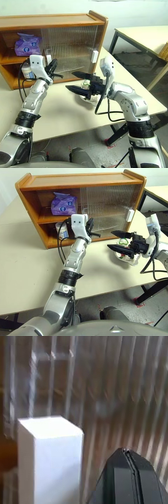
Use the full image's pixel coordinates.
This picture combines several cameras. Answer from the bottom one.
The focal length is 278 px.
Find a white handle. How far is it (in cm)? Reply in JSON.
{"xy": [49, 484], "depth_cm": 8.7}
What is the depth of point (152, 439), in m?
0.163
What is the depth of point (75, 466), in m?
0.091
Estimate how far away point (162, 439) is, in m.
0.168
